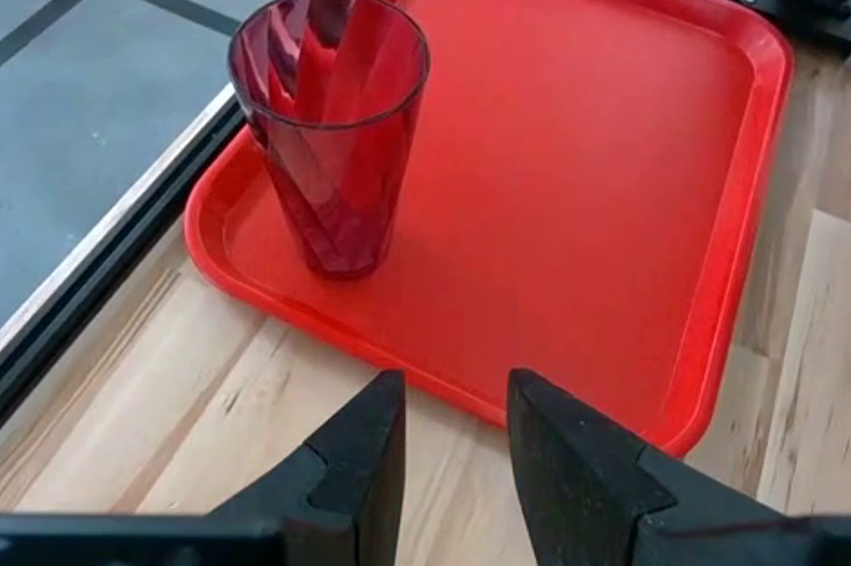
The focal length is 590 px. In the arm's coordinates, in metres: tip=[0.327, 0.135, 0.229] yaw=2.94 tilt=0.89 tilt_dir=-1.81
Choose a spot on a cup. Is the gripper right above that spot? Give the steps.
Cup: at (326, 49)
Going straight down, the gripper lands at: (413, 558)
Error right in the image: about -0.049 m
Error up in the image: about 0.223 m
Image right, in the arm's axes = (cos(yaw), sin(yaw)) = (cos(2.94), sin(2.94)) = (-0.980, 0.200)
Image up, in the arm's axes = (-sin(yaw), cos(yaw)) = (-0.200, -0.980)
Move = error right * image right + error up * image up = -0.049 * (-0.980, 0.200) + 0.223 * (-0.200, -0.980) = (0.003, -0.228) m
Target = tip + move = (0.327, 0.135) + (0.003, -0.228) = (0.330, -0.093) m
Distance to move = sqrt(0.003^2 + (-0.228)^2) = 0.228 m
Lined up (within 0.02 m)? 0.228 >= 0.02, so no
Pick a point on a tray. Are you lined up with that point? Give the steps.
Tray: at (564, 270)
Going straight down, the gripper lands at: (413, 558)
Error right in the image: about 0.106 m
Error up in the image: about 0.182 m
Image right, in the arm's axes = (cos(yaw), sin(yaw)) = (cos(2.94), sin(2.94)) = (-0.980, 0.200)
Image up, in the arm's axes = (-sin(yaw), cos(yaw)) = (-0.200, -0.980)
Move = error right * image right + error up * image up = 0.106 * (-0.980, 0.200) + 0.182 * (-0.200, -0.980) = (-0.140, -0.157) m
Target = tip + move = (0.327, 0.135) + (-0.140, -0.157) = (0.187, -0.022) m
Distance to move = sqrt((-0.140)^2 + (-0.157)^2) = 0.210 m
Lined up (within 0.02 m)? 0.210 >= 0.02, so no
